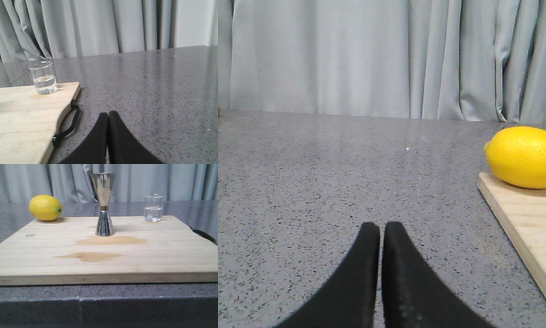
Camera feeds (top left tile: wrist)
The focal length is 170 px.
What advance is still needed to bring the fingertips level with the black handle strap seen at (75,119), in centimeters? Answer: 13.3 cm
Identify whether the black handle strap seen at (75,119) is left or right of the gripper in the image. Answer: left
